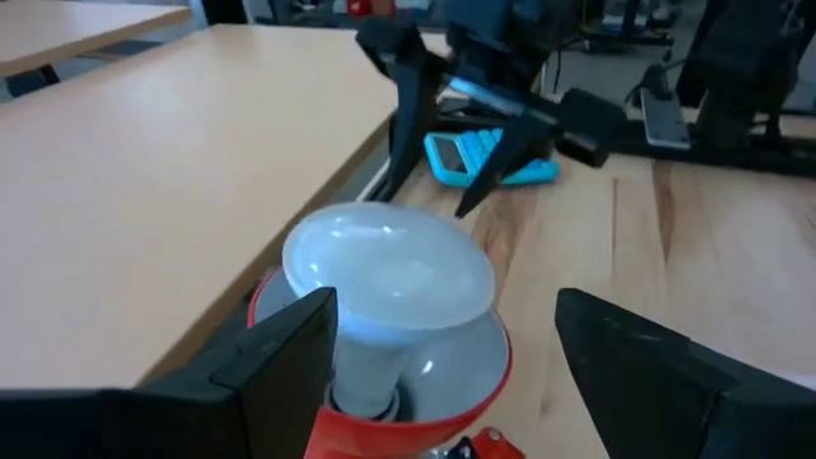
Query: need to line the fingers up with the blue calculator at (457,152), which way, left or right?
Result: right
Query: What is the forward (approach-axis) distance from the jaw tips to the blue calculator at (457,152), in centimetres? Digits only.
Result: 43.1
